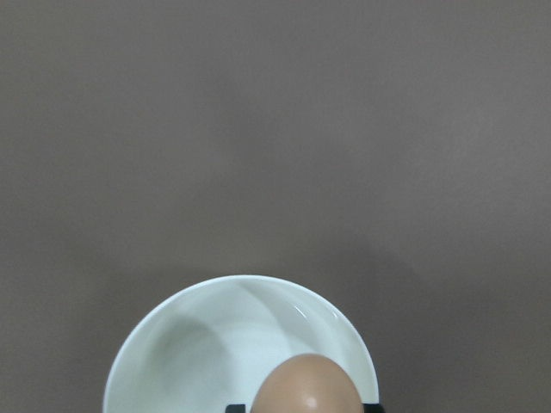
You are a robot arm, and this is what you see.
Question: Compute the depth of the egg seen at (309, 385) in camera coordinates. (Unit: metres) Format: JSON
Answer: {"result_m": 0.150}

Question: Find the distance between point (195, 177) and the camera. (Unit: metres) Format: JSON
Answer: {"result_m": 0.193}

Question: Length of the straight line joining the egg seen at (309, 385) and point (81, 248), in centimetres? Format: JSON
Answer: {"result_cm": 12.2}

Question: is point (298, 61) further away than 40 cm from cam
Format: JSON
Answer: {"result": false}

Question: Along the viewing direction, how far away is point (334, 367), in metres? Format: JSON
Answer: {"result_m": 0.159}

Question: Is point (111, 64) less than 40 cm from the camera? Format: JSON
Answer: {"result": true}

